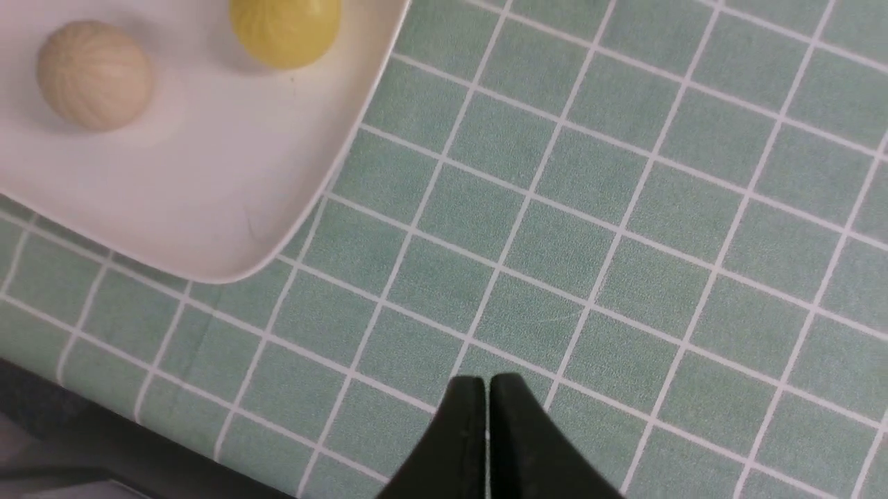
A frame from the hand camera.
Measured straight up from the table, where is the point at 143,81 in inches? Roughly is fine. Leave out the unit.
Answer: 1
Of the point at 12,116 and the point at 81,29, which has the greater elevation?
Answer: point at 81,29
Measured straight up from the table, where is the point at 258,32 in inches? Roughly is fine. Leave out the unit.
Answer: 2
